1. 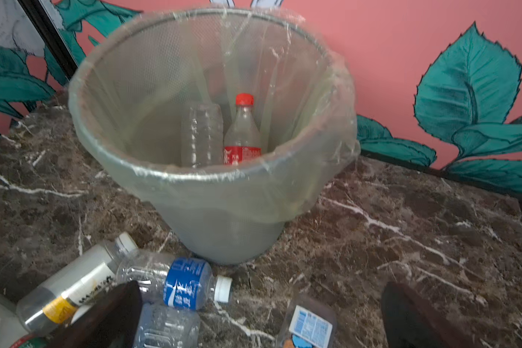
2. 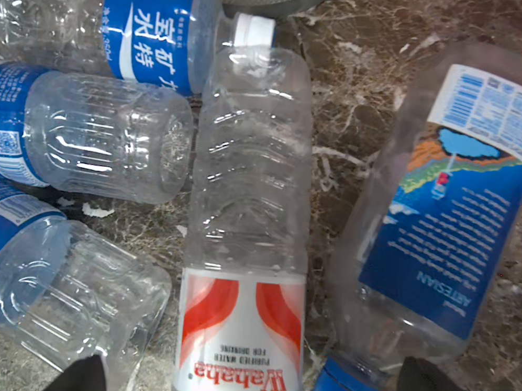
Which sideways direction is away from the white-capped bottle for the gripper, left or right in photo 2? right
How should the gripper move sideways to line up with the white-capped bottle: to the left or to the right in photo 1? left
